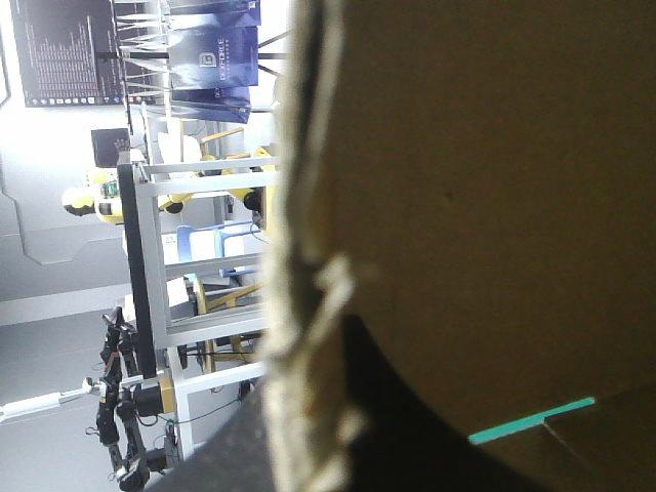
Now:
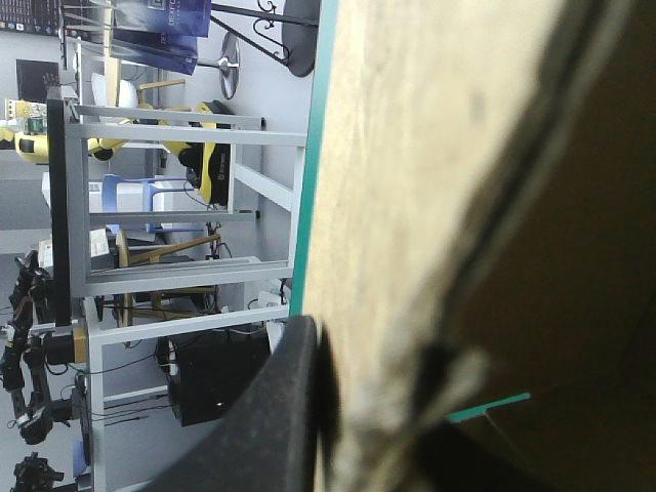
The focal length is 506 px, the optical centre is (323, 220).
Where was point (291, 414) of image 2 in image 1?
on the gripper
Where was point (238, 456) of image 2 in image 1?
on the gripper
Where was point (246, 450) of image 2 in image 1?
on the gripper
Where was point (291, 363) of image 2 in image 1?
on the gripper
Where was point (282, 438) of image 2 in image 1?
on the gripper
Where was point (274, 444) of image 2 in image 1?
on the gripper
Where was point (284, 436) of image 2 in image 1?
on the gripper
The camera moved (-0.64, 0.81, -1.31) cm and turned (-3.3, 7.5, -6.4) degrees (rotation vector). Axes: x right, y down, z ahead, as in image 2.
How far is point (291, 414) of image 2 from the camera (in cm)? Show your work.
In image 1: it moves with the camera, so can't triangulate
Estimated depth ≈ 7.7 cm
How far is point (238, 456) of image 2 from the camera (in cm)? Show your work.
In image 1: it moves with the camera, so can't triangulate
Estimated depth ≈ 6.6 cm
